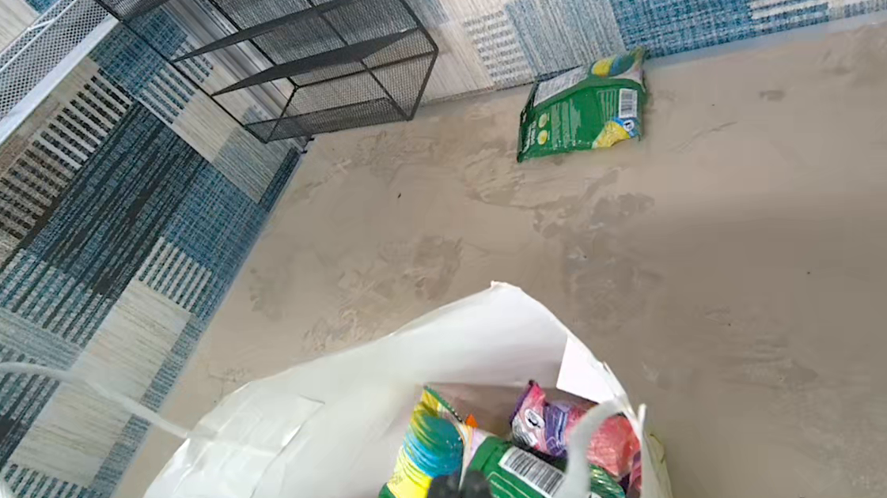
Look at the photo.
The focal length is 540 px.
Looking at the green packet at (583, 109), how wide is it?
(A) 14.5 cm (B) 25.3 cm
(A)
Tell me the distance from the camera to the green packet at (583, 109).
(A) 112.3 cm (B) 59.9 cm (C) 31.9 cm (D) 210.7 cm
(B)
